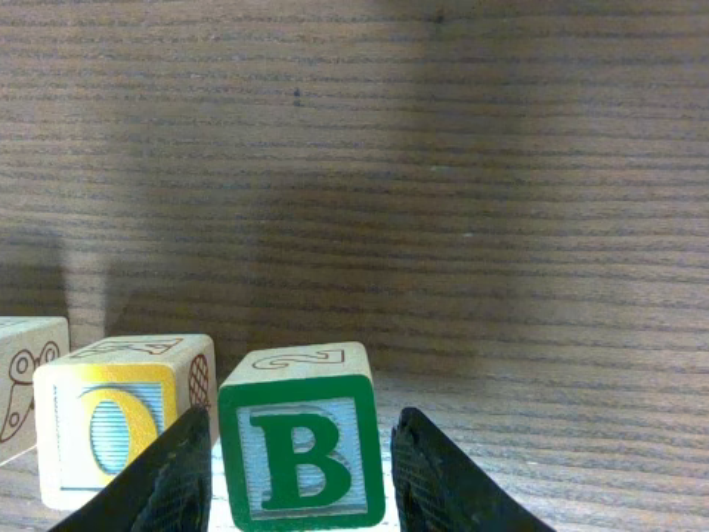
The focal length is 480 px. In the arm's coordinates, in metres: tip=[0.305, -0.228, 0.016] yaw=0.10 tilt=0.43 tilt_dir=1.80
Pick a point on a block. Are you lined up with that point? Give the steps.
Block: pixel (302, 457)
Where the gripper would land: (293, 436)
Gap right in the picture ≈ 0.002 m
Gap up in the picture ≈ 0.000 m
Picture right, in the arm's axes = (cos(yaw), sin(yaw)) = (cos(0.10), sin(0.10)) = (0.995, 0.100)
Picture up, in the arm's axes = (-sin(yaw), cos(yaw)) = (-0.100, 0.995)
Move = gap right × picture right + gap up × picture up = 0.002 × (0.995, 0.100) + 0.000 × (-0.100, 0.995) = (0.002, 0.000) m
New position = tip + move = (0.305, -0.228) + (0.002, 0.000) = (0.307, -0.228) m
Length of the move = √(0.002² + 0.000²) = 0.002 m
Lined up (within 0.02 m)? 0.002 < 0.02, so yes
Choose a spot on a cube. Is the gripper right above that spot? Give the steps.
Cube: pixel (114, 392)
Where the gripper would land: (293, 436)
Gap right in the picture ≈ -0.035 m
Gap up in the picture ≈ 0.009 m
Picture right, in the arm's axes = (cos(yaw), sin(yaw)) = (cos(0.10), sin(0.10)) = (0.995, 0.100)
Picture up, in the arm's axes = (-sin(yaw), cos(yaw)) = (-0.100, 0.995)
Move = gap right × picture right + gap up × picture up = -0.035 × (0.995, 0.100) + 0.009 × (-0.100, 0.995) = (-0.036, 0.005) m
New position = tip + move = (0.305, -0.228) + (-0.036, 0.005) = (0.269, -0.223) m
Length of the move = √((-0.036)² + 0.005²) = 0.036 m
Lined up (within 0.02 m)? 0.036 ≥ 0.02, so no
